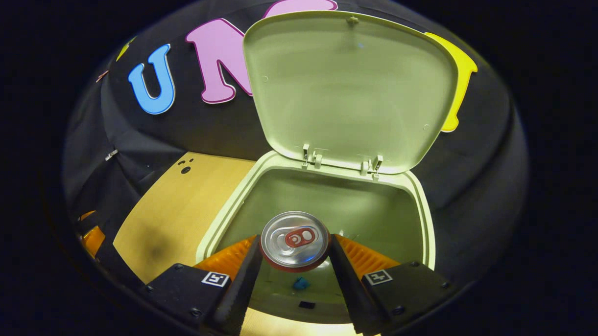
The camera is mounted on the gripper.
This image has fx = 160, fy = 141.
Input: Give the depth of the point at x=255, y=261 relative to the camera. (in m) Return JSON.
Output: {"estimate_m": 0.102}
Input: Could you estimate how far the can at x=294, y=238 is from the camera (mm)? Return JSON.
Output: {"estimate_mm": 124}
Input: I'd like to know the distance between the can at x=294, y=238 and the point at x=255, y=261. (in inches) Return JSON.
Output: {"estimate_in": 1.6}
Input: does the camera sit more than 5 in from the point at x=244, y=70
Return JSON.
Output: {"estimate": true}
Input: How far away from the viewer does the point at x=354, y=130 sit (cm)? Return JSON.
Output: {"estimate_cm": 15.3}
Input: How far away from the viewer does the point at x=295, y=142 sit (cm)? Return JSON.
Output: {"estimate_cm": 19.2}
